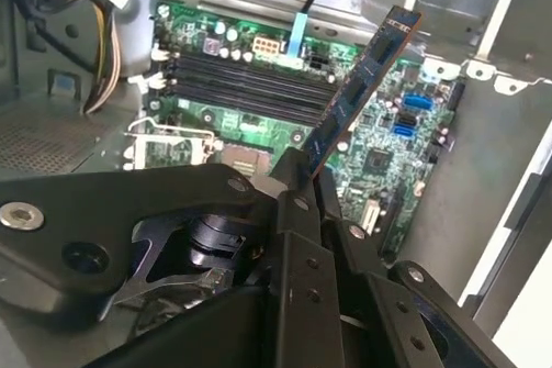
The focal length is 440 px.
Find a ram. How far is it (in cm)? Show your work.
Pixel: (362, 87)
Opposite edges: (309, 162), (409, 10)
Span in pixels = √((409 − 309)² + (162 − 10)²) = 182 px
Actual span ≈ 5.8 cm
Distance = focal length × actual span / span in pixels = 440 × 5.8 / 182 = 14.0 cm
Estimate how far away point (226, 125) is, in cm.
35.8
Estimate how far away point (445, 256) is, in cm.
32.7
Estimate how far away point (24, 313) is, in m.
0.064
